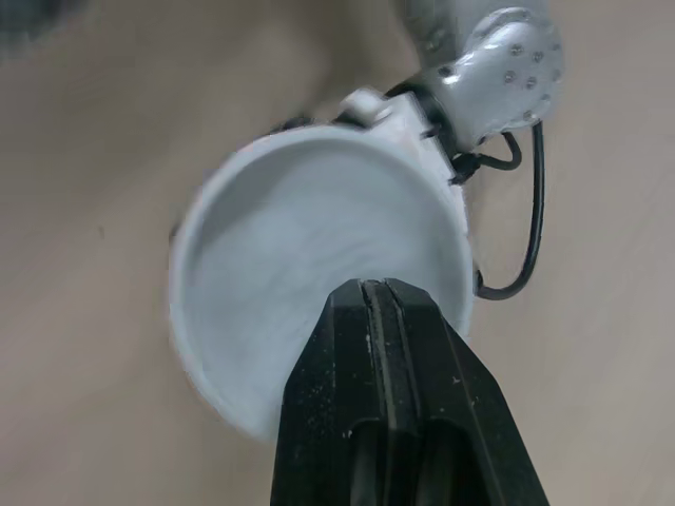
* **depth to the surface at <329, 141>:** 8.9 centimetres
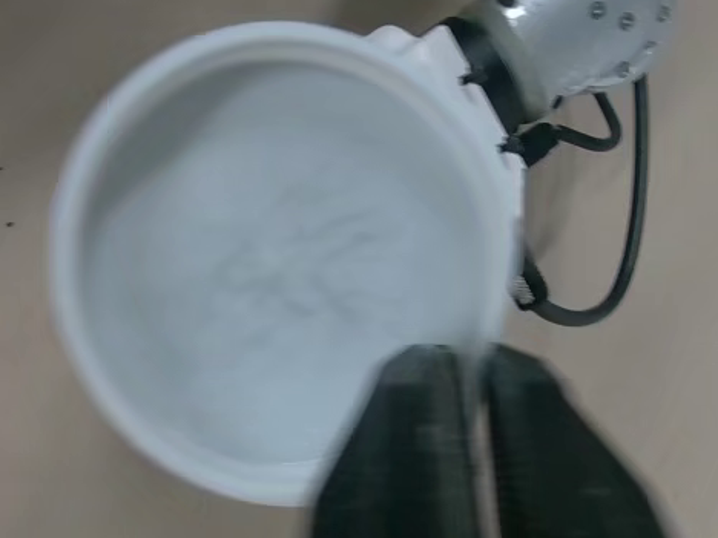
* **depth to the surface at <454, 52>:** 19.7 centimetres
